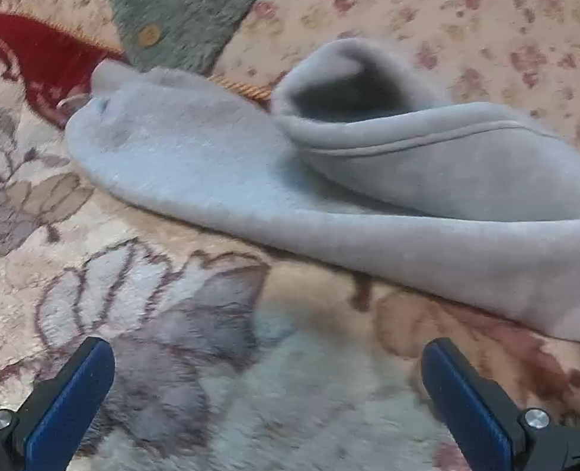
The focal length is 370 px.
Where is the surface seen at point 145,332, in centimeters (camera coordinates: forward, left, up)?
(16.5, 7.0, -4.8)

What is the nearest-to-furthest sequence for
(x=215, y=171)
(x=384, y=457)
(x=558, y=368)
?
(x=384, y=457) → (x=558, y=368) → (x=215, y=171)

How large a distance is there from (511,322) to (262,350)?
0.571 feet

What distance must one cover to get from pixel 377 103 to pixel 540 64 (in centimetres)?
35.2

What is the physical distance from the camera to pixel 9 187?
0.822ft

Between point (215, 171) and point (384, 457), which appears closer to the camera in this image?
point (384, 457)

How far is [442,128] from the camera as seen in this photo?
192 millimetres

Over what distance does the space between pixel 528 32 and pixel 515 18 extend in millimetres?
26

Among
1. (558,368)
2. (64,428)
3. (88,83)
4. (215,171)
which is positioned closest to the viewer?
(64,428)

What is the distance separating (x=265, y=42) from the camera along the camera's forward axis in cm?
37.2

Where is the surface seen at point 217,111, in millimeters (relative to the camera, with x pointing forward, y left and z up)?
(334, 69, 120)

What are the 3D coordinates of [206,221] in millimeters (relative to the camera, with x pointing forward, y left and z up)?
(214, 50, 9)

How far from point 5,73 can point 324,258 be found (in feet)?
1.32

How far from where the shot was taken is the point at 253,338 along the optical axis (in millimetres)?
177

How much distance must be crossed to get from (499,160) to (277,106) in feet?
0.47

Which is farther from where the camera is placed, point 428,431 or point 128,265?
point 128,265

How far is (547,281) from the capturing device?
0.540 ft

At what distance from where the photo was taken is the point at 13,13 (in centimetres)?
33.2

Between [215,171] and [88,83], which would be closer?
[215,171]

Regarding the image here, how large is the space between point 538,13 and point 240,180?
1.555 ft

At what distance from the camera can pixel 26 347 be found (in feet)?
0.48

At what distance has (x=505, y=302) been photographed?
0.19m

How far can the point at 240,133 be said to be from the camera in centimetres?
33.8
